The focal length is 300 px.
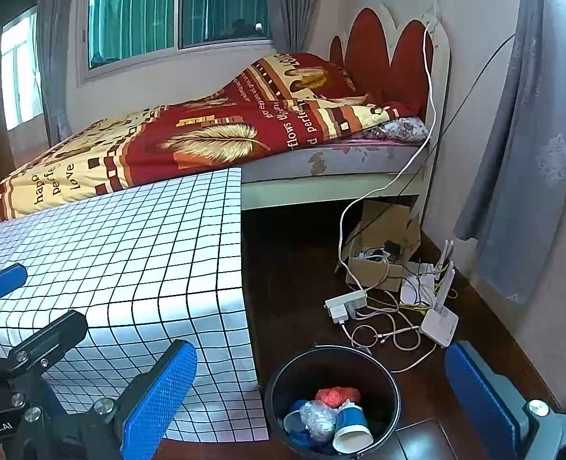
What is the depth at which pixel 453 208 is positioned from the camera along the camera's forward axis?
94.8cm

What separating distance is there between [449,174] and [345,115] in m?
0.434

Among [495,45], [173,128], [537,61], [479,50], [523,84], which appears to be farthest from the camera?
[173,128]

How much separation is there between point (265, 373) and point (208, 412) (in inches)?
9.13

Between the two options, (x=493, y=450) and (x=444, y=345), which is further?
(x=444, y=345)

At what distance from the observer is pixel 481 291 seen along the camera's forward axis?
0.820 meters

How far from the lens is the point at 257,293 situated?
1.033 meters

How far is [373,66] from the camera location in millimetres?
1297

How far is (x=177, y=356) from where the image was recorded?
0.097 meters

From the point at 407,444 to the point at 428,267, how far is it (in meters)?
0.689

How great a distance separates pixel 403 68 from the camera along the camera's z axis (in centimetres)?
103.8

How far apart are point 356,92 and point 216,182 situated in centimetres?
112.5

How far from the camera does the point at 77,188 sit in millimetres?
815

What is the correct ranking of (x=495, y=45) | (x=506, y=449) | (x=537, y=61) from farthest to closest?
1. (x=495, y=45)
2. (x=537, y=61)
3. (x=506, y=449)

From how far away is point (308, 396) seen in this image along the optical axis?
58.5 cm

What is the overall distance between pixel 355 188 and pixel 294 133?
0.304m

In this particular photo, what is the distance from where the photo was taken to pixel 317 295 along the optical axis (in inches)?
39.46

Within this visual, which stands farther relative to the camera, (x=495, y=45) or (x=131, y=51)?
(x=131, y=51)

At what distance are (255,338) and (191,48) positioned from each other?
2141 mm

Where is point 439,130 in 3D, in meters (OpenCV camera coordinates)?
(0.552, -0.375, 0.928)

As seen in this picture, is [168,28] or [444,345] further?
[168,28]

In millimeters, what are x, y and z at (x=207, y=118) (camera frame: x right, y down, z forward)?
(-321, -464, 1150)

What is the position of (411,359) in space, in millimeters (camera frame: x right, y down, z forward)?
(367, 372, 743)
